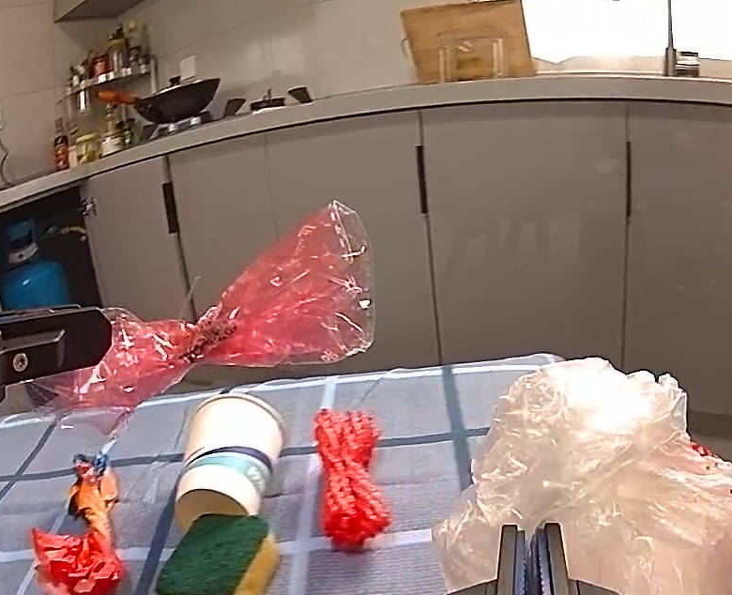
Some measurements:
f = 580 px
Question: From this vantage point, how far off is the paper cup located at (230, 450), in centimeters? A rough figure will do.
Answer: Looks like 35 centimeters.

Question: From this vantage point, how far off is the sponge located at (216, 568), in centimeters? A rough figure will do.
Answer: Looks like 28 centimeters.

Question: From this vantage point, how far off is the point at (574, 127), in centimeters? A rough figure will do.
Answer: Looks like 105 centimeters.

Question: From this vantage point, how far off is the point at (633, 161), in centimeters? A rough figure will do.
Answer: Looks like 101 centimeters.

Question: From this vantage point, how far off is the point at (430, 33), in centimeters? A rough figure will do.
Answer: Looks like 156 centimeters.

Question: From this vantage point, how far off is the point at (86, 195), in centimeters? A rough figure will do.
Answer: Looks like 186 centimeters.

